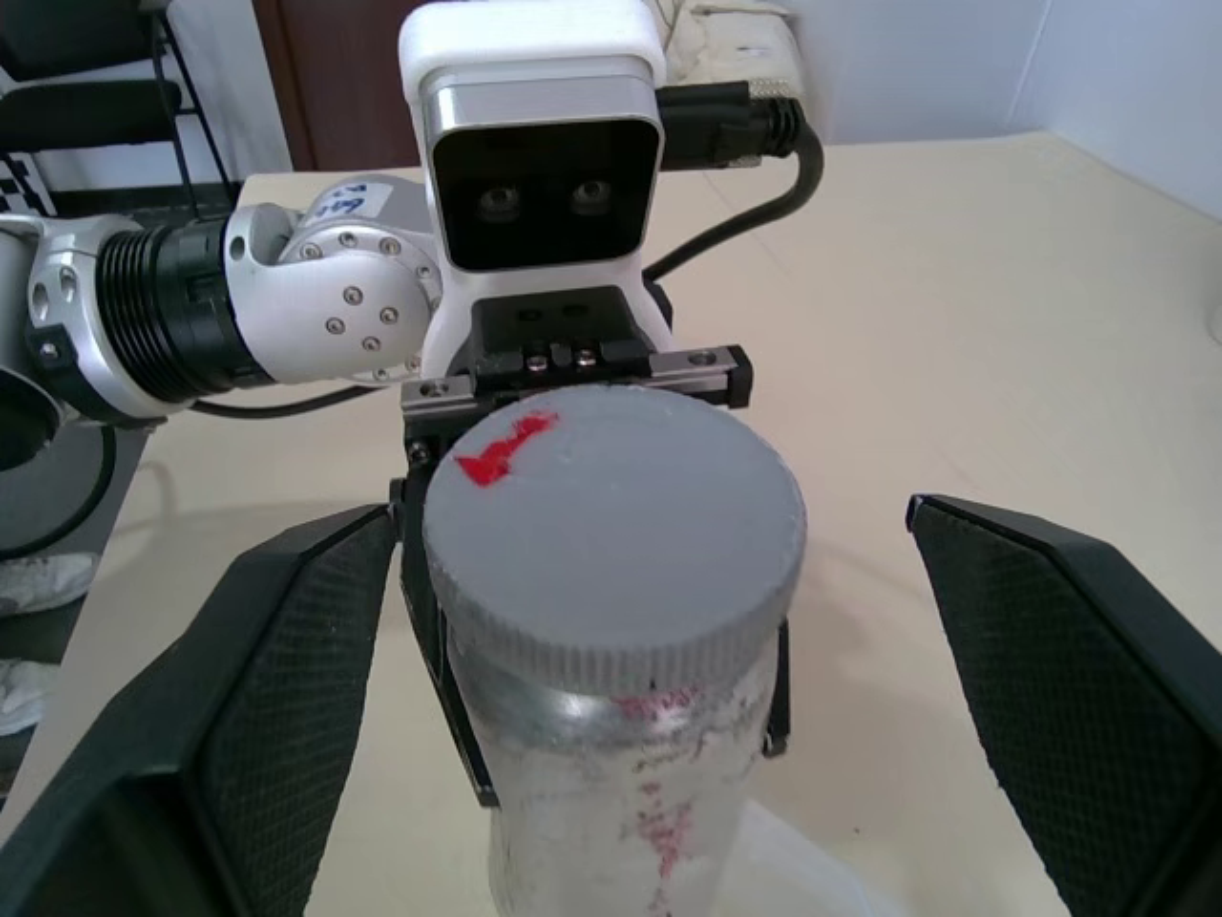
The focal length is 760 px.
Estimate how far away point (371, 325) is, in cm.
21.8
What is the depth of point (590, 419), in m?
0.100
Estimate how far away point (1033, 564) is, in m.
0.077
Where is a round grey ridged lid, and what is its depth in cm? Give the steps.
Location: (617, 530)
Endpoints: (424, 540), (804, 540)
Size in pixels = 804 - 424 = 380 px
Real size ~ 4.3 cm
Distance = focal length * real size / size in pixels = 760 * 4.3 / 380 = 8.6 cm
